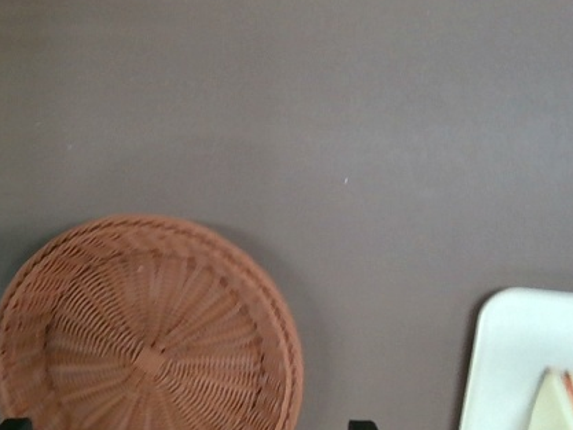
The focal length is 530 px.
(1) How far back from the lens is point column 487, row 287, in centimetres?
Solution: It's about 52.4 centimetres away.
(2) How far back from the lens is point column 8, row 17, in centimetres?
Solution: It's about 49.6 centimetres away.
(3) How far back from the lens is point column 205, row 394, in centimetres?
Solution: It's about 50.9 centimetres away.
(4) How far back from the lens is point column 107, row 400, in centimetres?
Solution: It's about 50.9 centimetres away.
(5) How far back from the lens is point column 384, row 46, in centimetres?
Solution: It's about 50.7 centimetres away.
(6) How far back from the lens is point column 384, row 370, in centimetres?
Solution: It's about 52.7 centimetres away.
